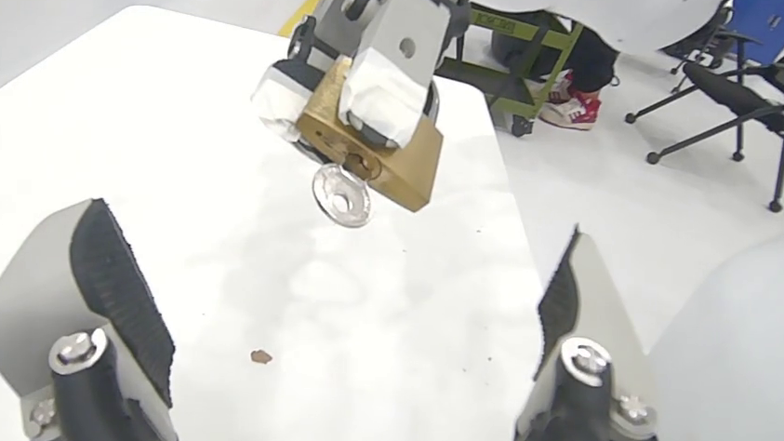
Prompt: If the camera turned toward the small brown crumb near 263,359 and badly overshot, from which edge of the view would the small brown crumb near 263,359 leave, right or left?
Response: Right

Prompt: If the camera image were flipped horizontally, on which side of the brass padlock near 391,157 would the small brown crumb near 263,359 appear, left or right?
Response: Right

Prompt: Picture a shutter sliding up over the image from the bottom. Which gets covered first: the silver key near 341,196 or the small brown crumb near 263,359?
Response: The small brown crumb

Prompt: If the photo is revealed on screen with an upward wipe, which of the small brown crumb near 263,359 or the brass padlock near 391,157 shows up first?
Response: The small brown crumb

